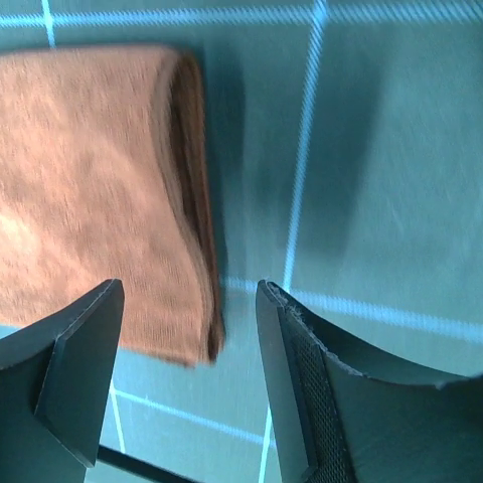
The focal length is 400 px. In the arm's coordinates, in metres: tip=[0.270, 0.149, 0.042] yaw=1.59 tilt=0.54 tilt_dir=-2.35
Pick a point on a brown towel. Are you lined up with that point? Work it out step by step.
Brown towel: pixel (39, 175)
Where the gripper would land: (214, 252)
Error right in the picture ≈ -0.085 m
Error up in the picture ≈ 0.027 m
Picture right, in the arm's axes = (cos(yaw), sin(yaw)) = (cos(1.59), sin(1.59)) = (-0.019, 1.000)
Picture up, in the arm's axes = (-sin(yaw), cos(yaw)) = (-1.000, -0.019)
Move = error right × picture right + error up × picture up = -0.085 × (-0.019, 1.000) + 0.027 × (-1.000, -0.019) = (-0.025, -0.086) m
Target = tip + move = (0.270, 0.149) + (-0.025, -0.086) = (0.245, 0.063) m
Length of the move = √((-0.025)² + (-0.086)²) = 0.090 m
Lined up (within 0.02 m)? 0.090 ≥ 0.02, so no
